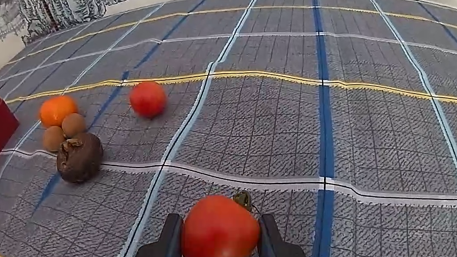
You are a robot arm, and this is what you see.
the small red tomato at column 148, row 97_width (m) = 0.031
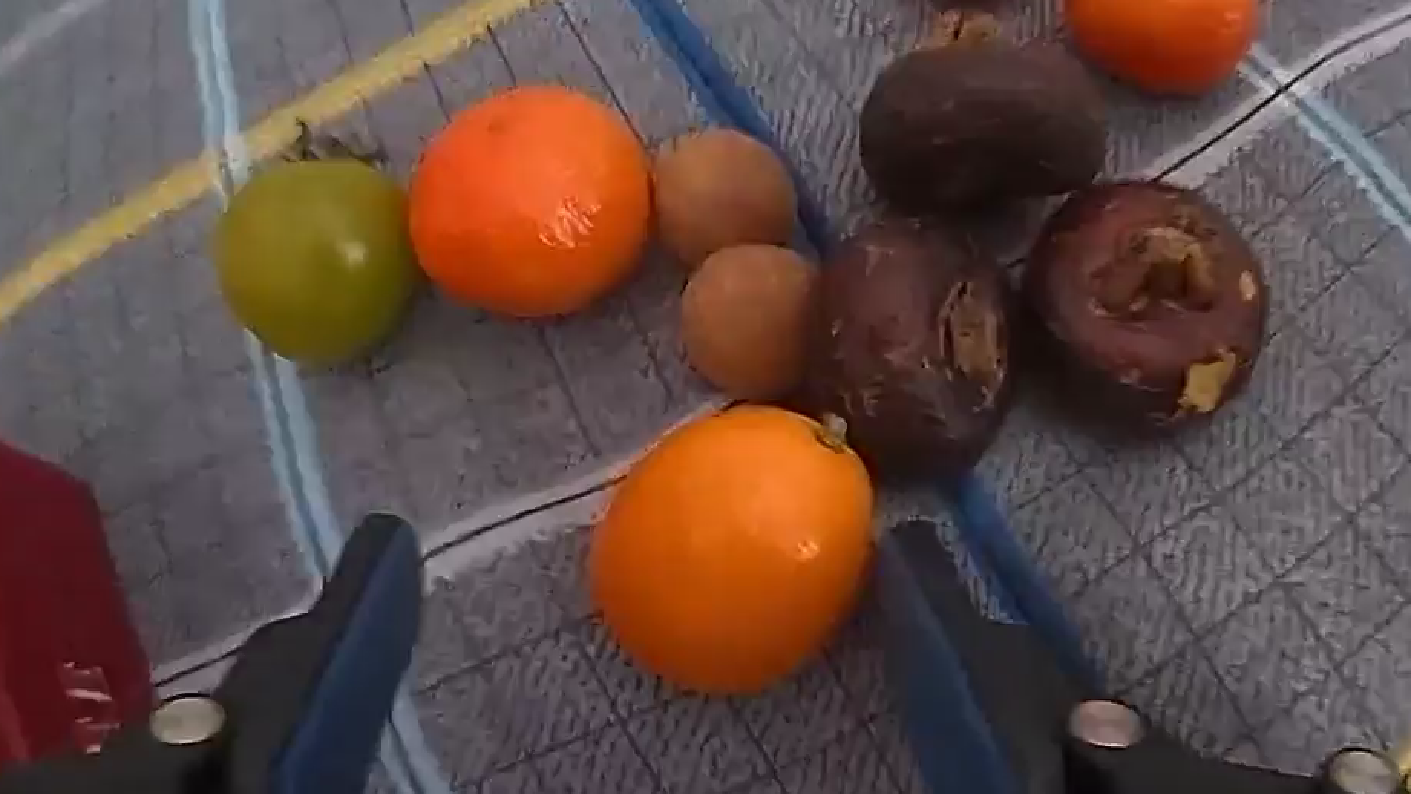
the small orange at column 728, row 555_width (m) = 0.032
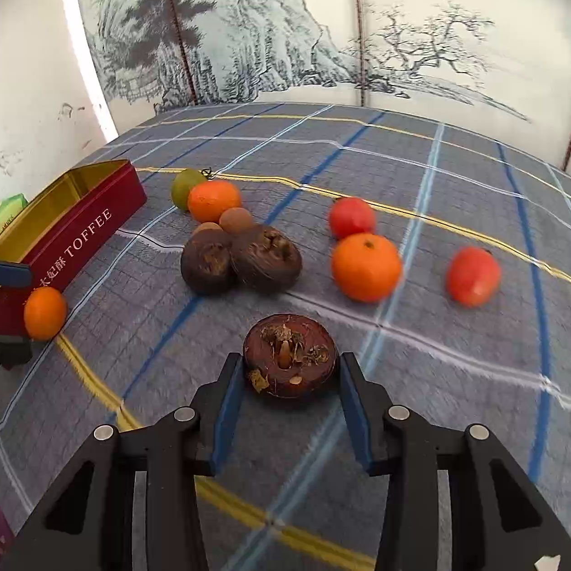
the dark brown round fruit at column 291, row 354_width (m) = 0.038
